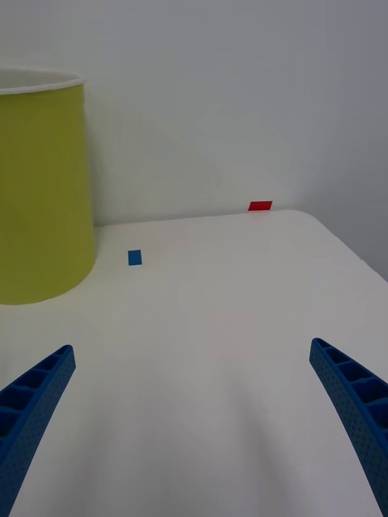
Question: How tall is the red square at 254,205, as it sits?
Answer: 1.6 cm.

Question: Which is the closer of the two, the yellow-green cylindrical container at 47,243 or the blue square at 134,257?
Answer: The yellow-green cylindrical container.

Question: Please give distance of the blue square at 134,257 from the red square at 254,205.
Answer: 25.0 cm.

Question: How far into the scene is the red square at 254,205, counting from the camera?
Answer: 58.1 cm.

